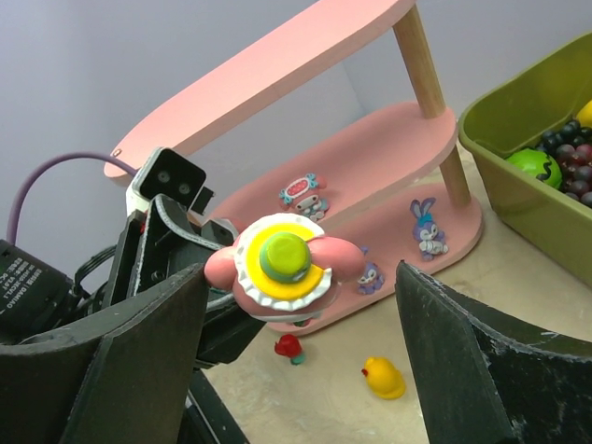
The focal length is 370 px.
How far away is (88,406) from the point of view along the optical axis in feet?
0.219

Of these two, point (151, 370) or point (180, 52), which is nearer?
point (151, 370)

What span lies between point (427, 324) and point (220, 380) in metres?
0.563

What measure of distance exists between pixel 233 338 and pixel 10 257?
0.508 ft

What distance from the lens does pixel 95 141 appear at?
65.7 cm

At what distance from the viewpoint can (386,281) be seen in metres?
0.533

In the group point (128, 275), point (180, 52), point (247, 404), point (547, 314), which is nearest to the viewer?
point (128, 275)

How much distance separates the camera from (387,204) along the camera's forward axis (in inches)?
25.41

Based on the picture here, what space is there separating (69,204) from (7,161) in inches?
4.29

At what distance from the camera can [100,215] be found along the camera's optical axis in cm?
69.1

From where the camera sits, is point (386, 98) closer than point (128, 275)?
No

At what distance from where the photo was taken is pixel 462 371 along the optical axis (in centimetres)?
8.4

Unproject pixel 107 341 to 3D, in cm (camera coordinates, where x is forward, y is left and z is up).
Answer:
(7.3, 3.8, -2.4)

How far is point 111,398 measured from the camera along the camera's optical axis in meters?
0.074

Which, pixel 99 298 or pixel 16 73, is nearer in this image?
pixel 99 298

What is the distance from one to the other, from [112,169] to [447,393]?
40.8cm

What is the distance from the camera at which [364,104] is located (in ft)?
3.146

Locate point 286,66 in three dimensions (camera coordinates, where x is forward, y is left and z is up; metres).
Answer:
(0.340, 0.009, 0.143)

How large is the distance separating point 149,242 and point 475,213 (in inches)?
18.69

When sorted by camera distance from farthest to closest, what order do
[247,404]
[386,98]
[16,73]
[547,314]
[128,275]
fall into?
1. [386,98]
2. [16,73]
3. [247,404]
4. [547,314]
5. [128,275]

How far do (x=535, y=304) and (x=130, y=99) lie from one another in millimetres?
712

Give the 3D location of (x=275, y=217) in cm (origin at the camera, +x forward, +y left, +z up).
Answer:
(12.7, 0.7, 0.1)

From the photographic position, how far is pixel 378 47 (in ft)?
2.581
